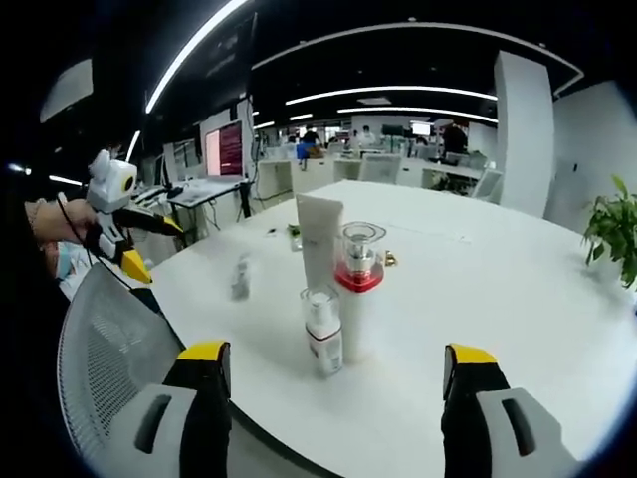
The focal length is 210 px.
<question>Give the depth of the spot at pixel (232, 147) relative to the camera. Reply in plain English.</question>
<answer>27.5 inches, roughly.</answer>
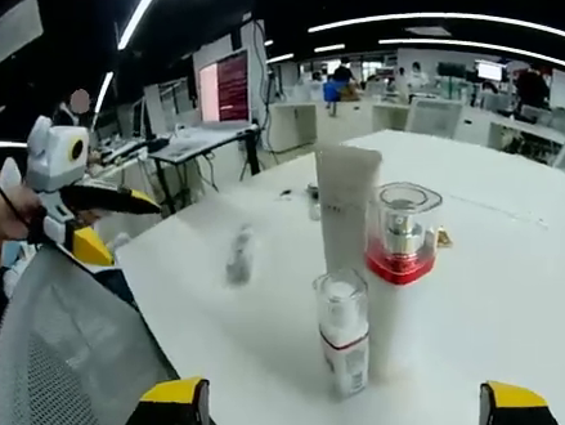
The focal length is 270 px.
<question>Give the depth of the spot at pixel (479, 161) relative to the camera. Reply in plain English.</question>
<answer>27.5 inches, roughly.</answer>
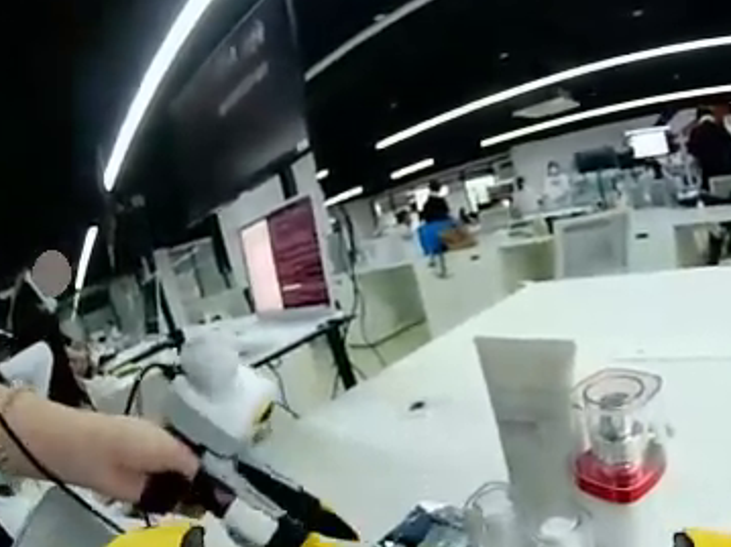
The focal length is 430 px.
<question>Give the depth of the spot at pixel (563, 255) relative to the camera. Reply in plain English.</question>
<answer>69.6 inches, roughly.</answer>
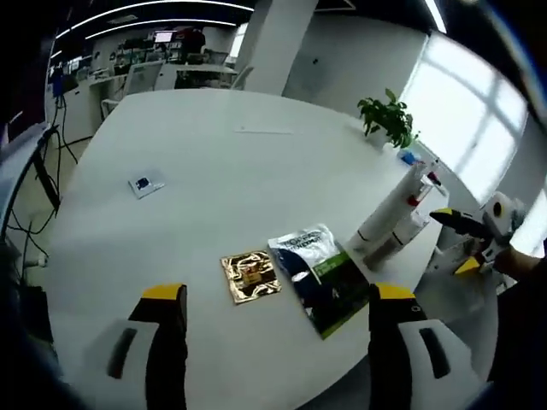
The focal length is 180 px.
<question>Give the depth of the spot at pixel (308, 190) relative to the camera. Reply in plain English.</question>
<answer>15.0 inches, roughly.</answer>
